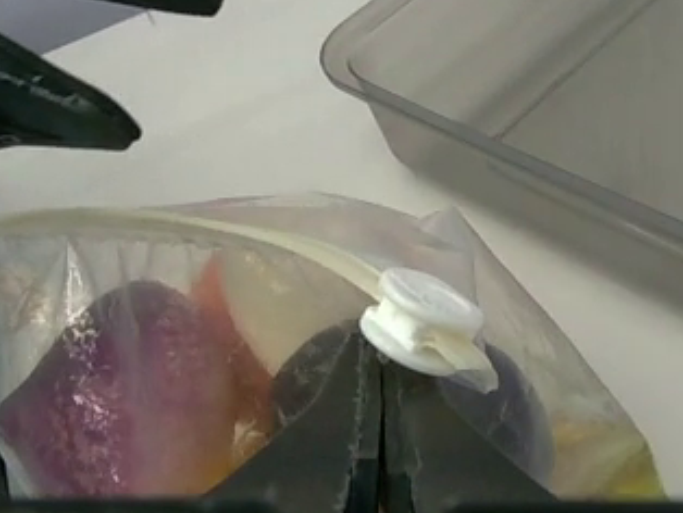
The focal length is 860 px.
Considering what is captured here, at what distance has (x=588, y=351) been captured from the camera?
40.1 cm

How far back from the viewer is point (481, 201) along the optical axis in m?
0.48

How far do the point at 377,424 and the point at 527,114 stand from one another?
44.8 cm

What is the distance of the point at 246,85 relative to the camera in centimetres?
61.8

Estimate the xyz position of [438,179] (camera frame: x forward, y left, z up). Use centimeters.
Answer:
(49.6, -5.7, 4.5)

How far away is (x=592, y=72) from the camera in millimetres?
533

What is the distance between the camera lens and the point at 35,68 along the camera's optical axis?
0.484ft

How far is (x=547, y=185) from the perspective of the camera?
0.38 m

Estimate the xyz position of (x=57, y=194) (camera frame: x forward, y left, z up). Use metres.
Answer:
(0.584, 0.190, 0.042)

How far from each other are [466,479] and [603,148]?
43.5 centimetres

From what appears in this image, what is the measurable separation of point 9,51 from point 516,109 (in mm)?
418

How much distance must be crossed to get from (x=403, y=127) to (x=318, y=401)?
359 mm

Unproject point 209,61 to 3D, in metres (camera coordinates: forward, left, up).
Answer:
(0.651, 0.099, 0.148)

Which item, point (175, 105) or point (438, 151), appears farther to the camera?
point (175, 105)

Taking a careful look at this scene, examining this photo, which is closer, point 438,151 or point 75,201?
point 438,151

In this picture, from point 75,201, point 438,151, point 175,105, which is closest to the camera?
point 438,151

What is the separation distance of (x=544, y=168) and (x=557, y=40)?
215 millimetres

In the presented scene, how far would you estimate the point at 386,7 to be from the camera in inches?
18.90

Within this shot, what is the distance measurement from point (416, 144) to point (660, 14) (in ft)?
0.72

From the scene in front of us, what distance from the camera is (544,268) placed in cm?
43.9

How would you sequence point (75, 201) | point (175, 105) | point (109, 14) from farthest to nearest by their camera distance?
1. point (109, 14)
2. point (175, 105)
3. point (75, 201)

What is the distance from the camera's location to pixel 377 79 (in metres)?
0.48
